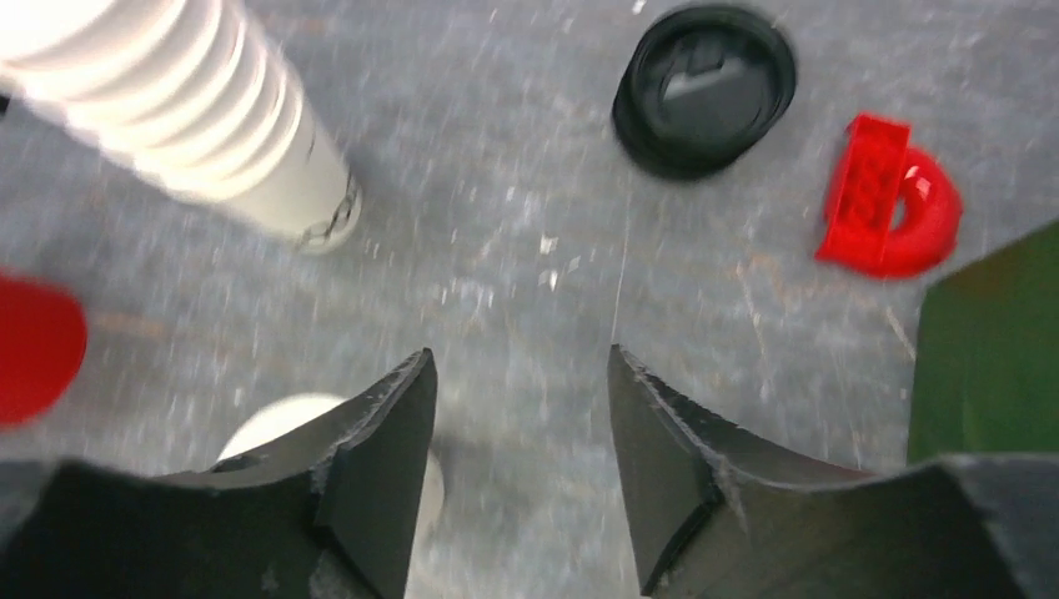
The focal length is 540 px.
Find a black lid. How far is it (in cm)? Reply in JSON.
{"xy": [711, 74], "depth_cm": 31.7}
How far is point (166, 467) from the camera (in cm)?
34.7
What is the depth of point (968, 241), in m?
0.326
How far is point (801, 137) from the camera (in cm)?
35.8
